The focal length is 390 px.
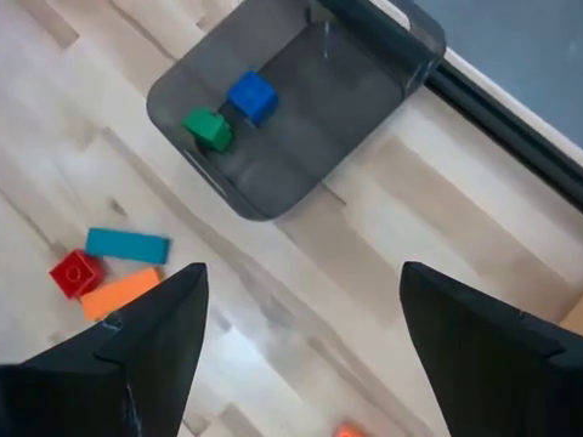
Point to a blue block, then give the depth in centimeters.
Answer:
(252,98), 34.4 centimeters

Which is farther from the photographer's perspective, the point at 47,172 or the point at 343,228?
the point at 47,172

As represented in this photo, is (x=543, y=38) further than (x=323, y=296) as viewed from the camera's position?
Yes

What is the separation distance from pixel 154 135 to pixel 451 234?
0.284 metres

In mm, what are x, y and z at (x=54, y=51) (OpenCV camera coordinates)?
(-245, -172, 394)

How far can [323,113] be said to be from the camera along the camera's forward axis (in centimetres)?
36.2

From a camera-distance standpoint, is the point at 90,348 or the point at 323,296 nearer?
the point at 90,348

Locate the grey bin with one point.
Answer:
[193, 145]

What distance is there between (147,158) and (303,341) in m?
0.220

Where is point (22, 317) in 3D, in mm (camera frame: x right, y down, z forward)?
(-250, 92, 354)

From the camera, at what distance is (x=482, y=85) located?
34.6cm

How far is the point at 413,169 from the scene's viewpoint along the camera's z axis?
1.147ft

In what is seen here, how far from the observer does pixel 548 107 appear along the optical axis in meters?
1.191

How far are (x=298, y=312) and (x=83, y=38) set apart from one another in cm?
34.9

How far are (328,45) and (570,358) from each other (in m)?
0.361

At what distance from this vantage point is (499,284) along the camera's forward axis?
0.330m

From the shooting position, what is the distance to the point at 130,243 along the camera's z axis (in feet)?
1.128

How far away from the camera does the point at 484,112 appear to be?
0.339 metres

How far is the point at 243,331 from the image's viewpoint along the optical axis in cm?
33.9
